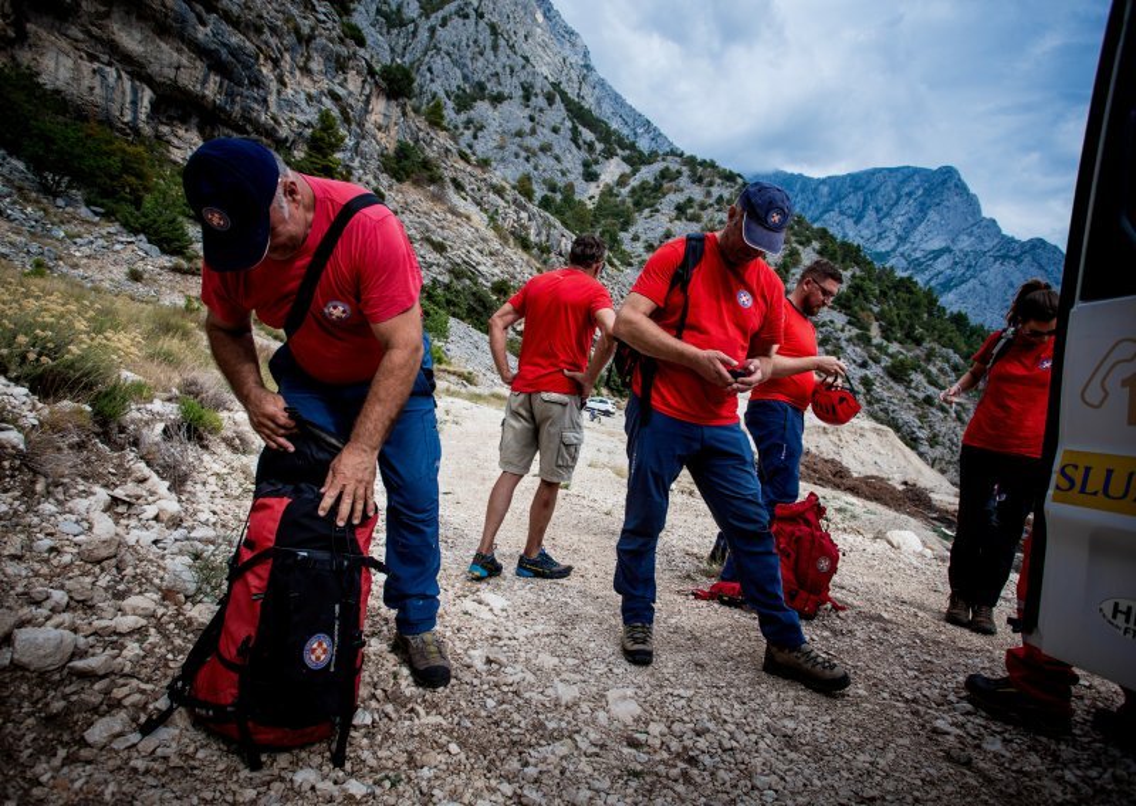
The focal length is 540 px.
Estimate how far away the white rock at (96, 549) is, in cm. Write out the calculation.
Endpoints: (78, 552), (119, 547)
Actual size ≈ 16.9 cm
Size in the image = √((119 − 78)² + (552 − 547)²) = 41 px
Distance = focal length × actual size ÷ size in the image = 540 × 16.9 ÷ 41 = 222.6 cm
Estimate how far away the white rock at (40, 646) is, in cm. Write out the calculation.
Endpoints: (11, 647), (75, 647)
Actual size ≈ 20.0 cm
Size in the image = 75 − 11 = 64 px
Distance = focal length × actual size ÷ size in the image = 540 × 20.0 ÷ 64 = 168.8 cm
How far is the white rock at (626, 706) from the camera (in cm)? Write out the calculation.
Endpoints: (607, 708), (641, 708)
Actual size ≈ 13.6 cm
Size in the image = 641 − 607 = 34 px
Distance = focal length × actual size ÷ size in the image = 540 × 13.6 ÷ 34 = 216.0 cm
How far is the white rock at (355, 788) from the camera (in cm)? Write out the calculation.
Endpoints: (342, 784), (371, 795)
Actual size ≈ 8.9 cm
Size in the image = √((371 − 342)² + (795 − 784)²) = 31 px
Distance = focal length × actual size ÷ size in the image = 540 × 8.9 ÷ 31 = 155.0 cm
